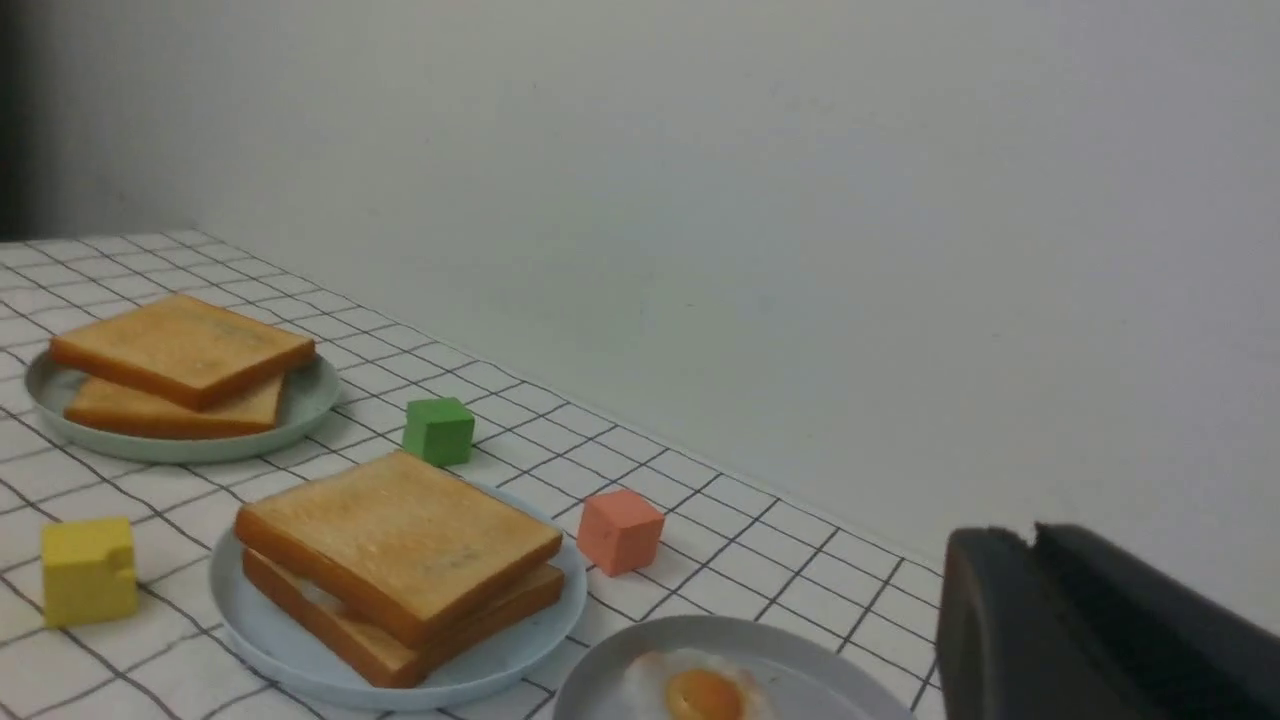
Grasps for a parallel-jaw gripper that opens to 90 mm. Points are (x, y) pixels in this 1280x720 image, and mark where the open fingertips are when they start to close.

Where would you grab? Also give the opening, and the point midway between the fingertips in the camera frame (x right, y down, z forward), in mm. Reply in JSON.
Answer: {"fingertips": [[14, 597], [158, 577]], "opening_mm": 57, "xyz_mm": [-265, 98, 422]}

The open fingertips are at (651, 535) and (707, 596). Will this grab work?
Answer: No

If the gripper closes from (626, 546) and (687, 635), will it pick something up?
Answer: No

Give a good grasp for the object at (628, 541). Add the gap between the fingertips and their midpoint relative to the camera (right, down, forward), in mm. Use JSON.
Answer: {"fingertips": [[555, 523], [646, 578]], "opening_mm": 71, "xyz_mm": [-36, 103, 539]}

